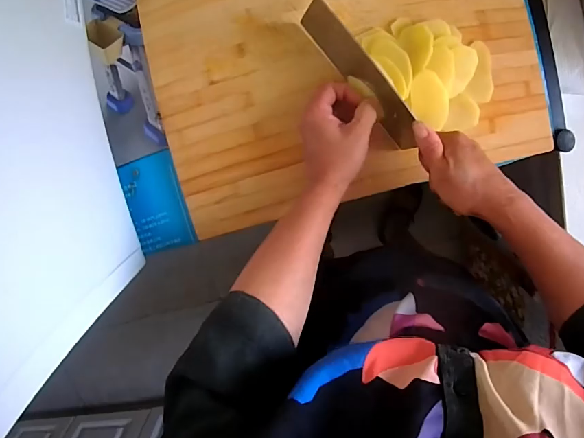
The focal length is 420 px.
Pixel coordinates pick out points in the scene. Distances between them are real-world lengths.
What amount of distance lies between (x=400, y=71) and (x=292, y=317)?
27.4 cm

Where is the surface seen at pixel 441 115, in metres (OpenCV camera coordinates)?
(0.162, -0.117, 0.439)

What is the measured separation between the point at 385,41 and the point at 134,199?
1.157 feet

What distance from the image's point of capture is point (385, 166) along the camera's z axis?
0.46 m

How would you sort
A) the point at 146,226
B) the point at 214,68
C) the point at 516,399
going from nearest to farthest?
the point at 516,399 → the point at 214,68 → the point at 146,226

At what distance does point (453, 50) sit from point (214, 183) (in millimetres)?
308

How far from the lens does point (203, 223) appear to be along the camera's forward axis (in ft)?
1.63

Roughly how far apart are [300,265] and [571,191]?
42.6 cm

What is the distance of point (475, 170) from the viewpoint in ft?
1.16

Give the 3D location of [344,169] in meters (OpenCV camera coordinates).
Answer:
(0.049, -0.047, 0.400)

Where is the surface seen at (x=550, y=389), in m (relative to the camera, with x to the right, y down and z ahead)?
(0.169, 0.115, 0.227)

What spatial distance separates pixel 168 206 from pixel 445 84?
361 millimetres

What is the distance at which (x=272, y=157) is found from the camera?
47.2 centimetres

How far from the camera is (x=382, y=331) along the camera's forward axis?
392mm

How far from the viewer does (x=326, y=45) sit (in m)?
0.44

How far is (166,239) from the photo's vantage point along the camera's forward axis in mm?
525

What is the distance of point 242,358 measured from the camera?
0.32 m

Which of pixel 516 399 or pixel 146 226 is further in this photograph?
pixel 146 226

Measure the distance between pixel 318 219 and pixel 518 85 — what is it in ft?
0.96

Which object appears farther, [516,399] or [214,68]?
[214,68]

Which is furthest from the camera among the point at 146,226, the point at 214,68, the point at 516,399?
the point at 146,226

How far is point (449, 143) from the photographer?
0.37m
